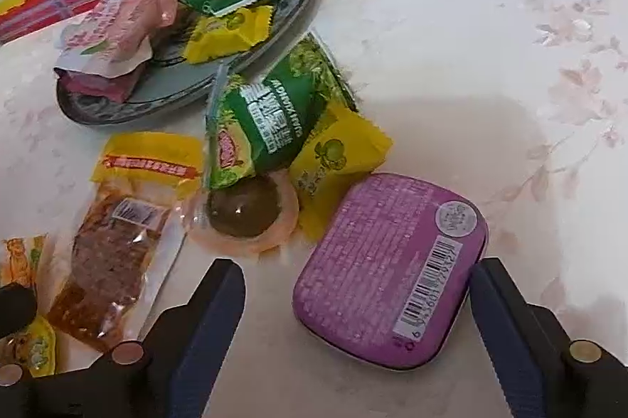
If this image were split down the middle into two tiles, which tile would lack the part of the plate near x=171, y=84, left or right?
right
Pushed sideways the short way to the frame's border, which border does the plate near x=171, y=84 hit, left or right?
left
